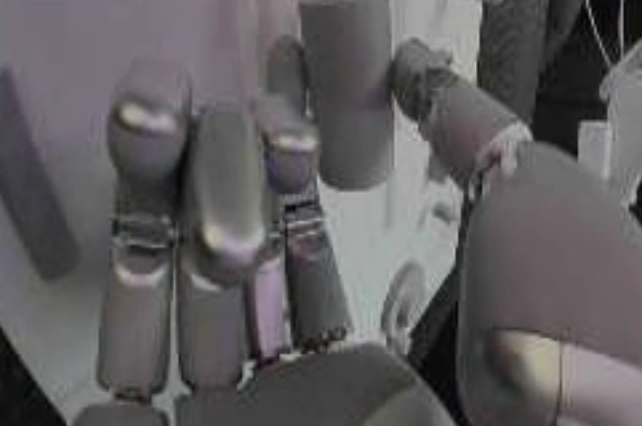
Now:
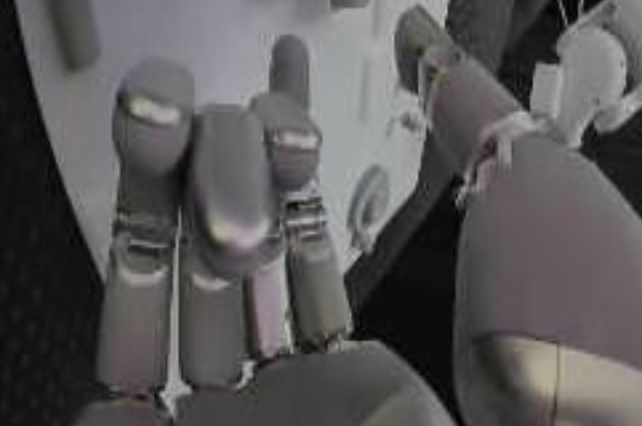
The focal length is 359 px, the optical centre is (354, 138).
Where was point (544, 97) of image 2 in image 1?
[593, 158]
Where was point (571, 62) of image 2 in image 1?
[619, 112]
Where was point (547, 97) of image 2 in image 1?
[596, 157]
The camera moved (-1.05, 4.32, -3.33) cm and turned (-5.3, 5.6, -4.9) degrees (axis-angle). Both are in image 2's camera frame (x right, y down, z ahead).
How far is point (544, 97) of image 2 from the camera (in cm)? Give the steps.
Same point in image 1: (593, 158)
Lens distortion: too large to triangulate
Depth: about 35.0 cm
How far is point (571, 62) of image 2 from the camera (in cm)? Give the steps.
Same point in image 1: (619, 112)
Lens distortion: too large to triangulate
Depth: about 35.0 cm
